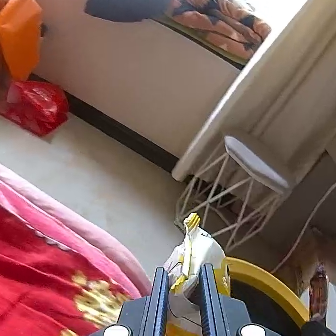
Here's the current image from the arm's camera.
How far is the crumpled yellow-and-white snack bag located at 194,257 from me, looking through this camera (cm)? -> It's about 12.6 centimeters away.
Depth estimate for point 283,289, please. In cm, please. -> It's roughly 35.7 centimeters from the lens.
With point 5,303 as zero, what's the depth of point 268,18 (cm)? -> 100.6 centimeters, approximately.
What's the depth to point 285,50 (cm)? -> 99.5 centimeters or so.
